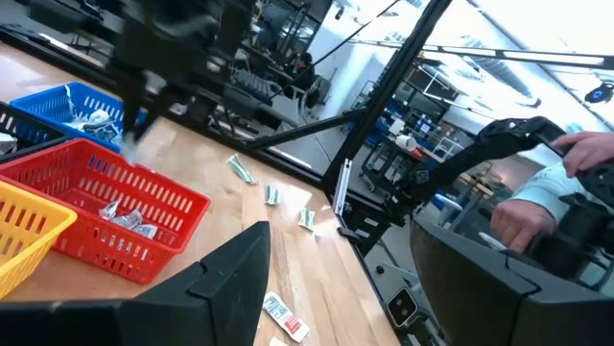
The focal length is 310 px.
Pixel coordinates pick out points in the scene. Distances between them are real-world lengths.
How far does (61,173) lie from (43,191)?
0.087 feet

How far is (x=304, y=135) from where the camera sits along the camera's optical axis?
2.504ft

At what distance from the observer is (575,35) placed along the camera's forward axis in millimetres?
3283

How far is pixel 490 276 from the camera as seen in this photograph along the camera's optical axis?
6.5cm

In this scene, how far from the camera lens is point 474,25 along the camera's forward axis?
3753 mm

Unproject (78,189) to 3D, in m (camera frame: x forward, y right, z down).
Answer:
(0.337, -0.253, 0.014)

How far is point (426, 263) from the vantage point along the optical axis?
0.302 feet

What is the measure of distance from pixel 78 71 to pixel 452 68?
4.322 meters

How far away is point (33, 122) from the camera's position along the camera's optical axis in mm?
314

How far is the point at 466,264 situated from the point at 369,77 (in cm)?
368.9

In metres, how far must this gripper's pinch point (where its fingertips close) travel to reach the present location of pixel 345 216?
0.761

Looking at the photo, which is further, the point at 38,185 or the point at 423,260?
the point at 38,185

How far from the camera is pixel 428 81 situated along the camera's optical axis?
4.055 meters

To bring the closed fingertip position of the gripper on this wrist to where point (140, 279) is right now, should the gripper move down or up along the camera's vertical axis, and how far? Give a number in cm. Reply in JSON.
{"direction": "down", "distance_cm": 7.2}

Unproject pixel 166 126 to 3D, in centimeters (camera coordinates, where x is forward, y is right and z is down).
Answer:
(63.7, -29.4, -10.3)

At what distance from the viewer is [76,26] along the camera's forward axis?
0.766 ft

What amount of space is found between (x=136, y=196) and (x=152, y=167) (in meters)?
0.132

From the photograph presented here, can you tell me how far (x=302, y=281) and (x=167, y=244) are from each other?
18.2cm

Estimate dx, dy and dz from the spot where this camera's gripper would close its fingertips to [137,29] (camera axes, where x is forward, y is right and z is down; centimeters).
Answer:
(10.7, -13.1, -12.3)

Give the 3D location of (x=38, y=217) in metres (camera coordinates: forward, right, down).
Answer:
(0.231, -0.203, 0.031)

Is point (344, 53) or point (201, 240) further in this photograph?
point (344, 53)

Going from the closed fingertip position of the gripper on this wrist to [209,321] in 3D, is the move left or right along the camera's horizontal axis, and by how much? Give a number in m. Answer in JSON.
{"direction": "left", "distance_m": 0.029}

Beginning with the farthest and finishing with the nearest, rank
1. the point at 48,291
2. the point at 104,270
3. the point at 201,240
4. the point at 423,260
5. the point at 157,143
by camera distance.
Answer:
the point at 157,143 → the point at 201,240 → the point at 104,270 → the point at 48,291 → the point at 423,260

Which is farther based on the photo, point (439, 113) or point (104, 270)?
point (439, 113)

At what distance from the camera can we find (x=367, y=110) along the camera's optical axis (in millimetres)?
767

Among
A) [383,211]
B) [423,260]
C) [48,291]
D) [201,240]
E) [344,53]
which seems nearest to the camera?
[423,260]

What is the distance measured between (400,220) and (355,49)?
9.707 feet
